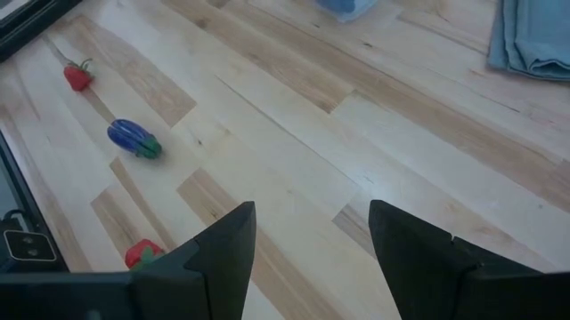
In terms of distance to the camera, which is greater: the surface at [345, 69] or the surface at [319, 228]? the surface at [345, 69]
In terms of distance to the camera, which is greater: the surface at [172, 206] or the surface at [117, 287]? the surface at [172, 206]
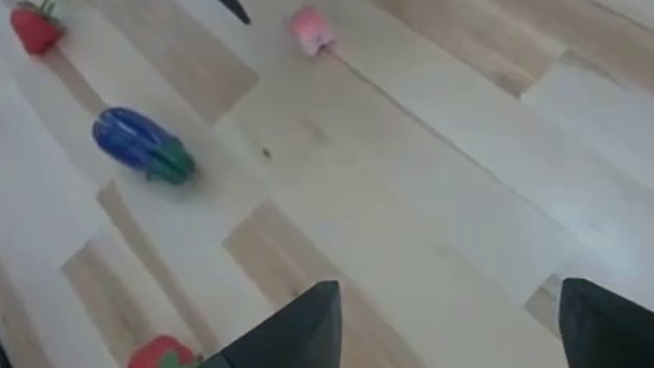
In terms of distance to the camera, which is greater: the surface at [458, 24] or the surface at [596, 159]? the surface at [458, 24]
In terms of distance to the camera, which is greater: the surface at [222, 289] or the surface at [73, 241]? the surface at [73, 241]
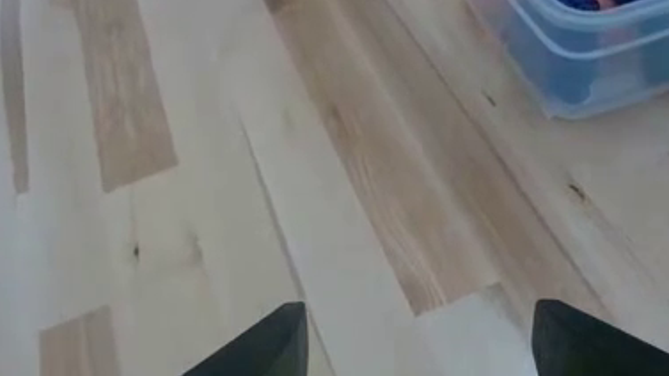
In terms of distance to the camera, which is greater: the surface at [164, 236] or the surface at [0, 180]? the surface at [0, 180]
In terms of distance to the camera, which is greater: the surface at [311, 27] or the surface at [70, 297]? the surface at [311, 27]
